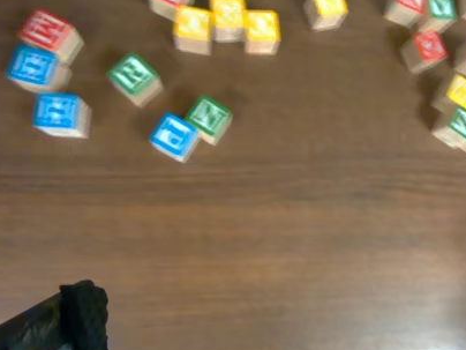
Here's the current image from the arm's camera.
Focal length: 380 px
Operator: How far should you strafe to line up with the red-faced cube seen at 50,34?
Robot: 20.7cm left, more or less.
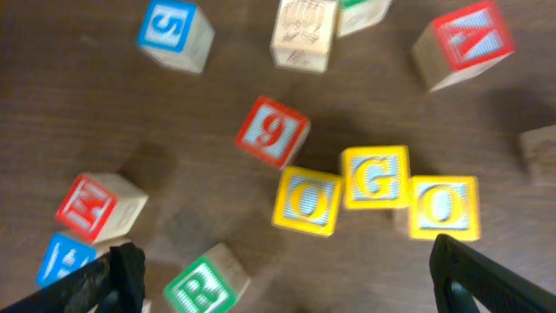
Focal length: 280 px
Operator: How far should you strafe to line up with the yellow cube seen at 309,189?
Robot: 1.7cm right, more or less.
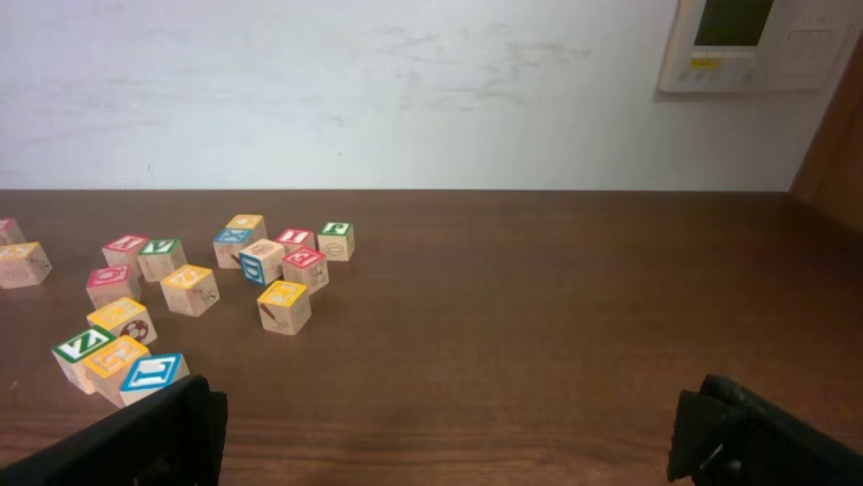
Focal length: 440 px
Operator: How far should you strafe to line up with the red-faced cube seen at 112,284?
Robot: 26.8cm left, more or less.
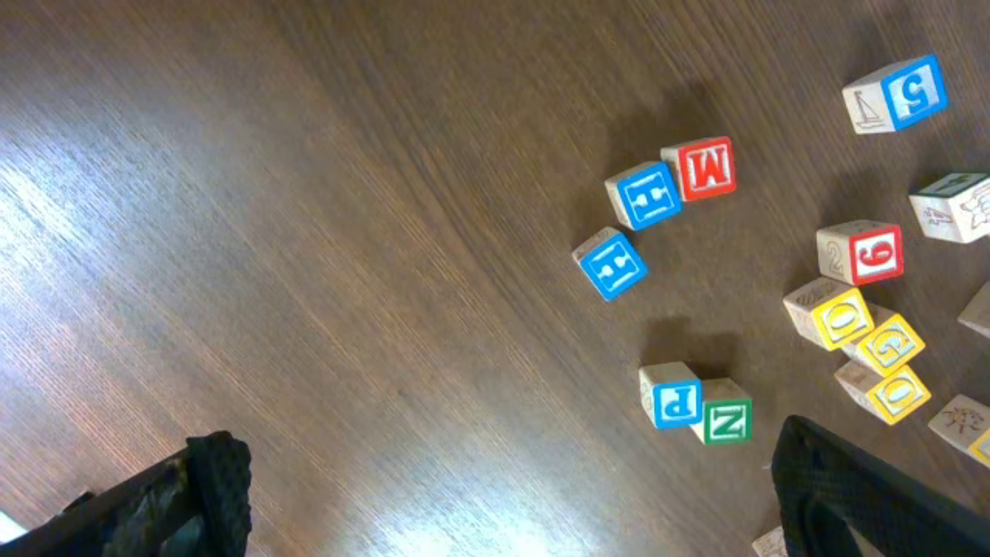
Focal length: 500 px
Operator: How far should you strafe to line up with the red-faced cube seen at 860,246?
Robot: 21.1cm right, more or less.
